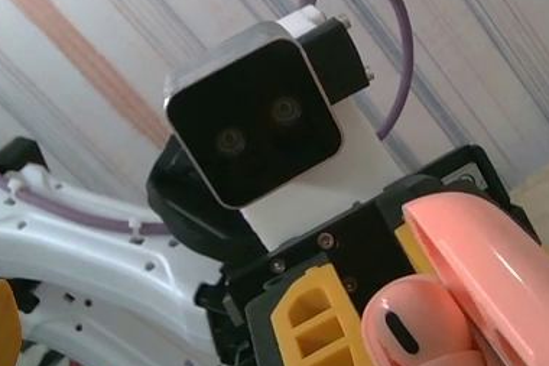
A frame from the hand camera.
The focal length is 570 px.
**Assuming the camera doesn't move, which way should the lid at <548, 323> be pushed sideways so it sits in the horizontal centre of the image?**
left

**For the earbud at <418, 337> to end up at the lid at <548, 323>, does it shift right or left?**
right

